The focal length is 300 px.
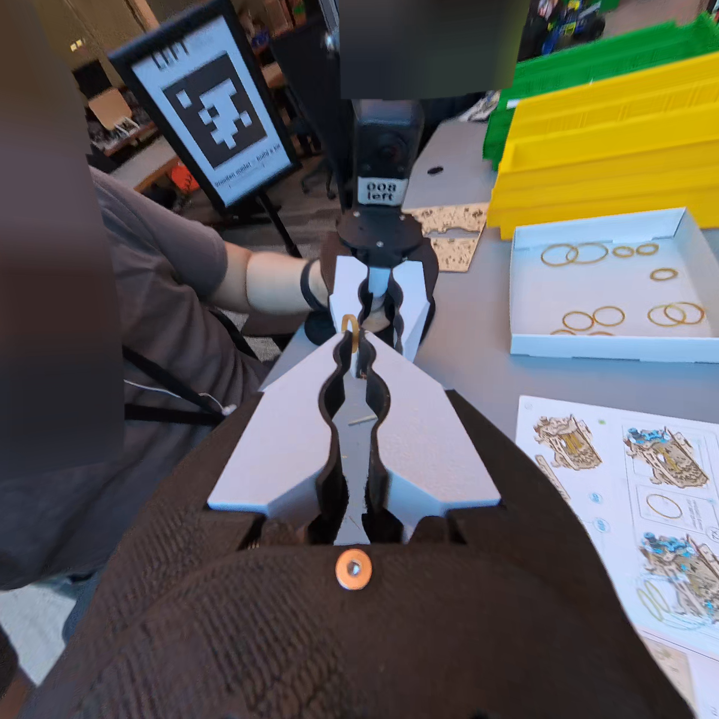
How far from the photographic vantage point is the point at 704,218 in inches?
13.20

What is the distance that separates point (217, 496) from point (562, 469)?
0.283 metres

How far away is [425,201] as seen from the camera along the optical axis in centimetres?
57.9

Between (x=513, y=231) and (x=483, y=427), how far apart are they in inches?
16.00

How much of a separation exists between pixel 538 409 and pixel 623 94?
1.525 ft

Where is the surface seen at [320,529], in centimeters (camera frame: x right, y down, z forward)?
(-3.6, 15.7, 27.8)

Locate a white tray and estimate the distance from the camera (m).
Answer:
(607, 346), 0.283 m

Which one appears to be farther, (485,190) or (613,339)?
(485,190)

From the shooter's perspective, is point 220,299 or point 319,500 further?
point 220,299

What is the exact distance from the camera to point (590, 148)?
46.2cm

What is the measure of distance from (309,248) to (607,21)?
1607mm

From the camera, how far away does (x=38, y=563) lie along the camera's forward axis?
27.1cm

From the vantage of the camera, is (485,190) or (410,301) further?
(485,190)

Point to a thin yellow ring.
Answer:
(356, 327)

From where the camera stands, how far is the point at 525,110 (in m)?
0.458

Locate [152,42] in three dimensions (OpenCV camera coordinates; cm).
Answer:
(-37.2, -57.1, 54.4)

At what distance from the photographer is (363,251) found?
245mm

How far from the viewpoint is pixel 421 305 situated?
22.1cm

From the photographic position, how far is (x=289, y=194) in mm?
2756
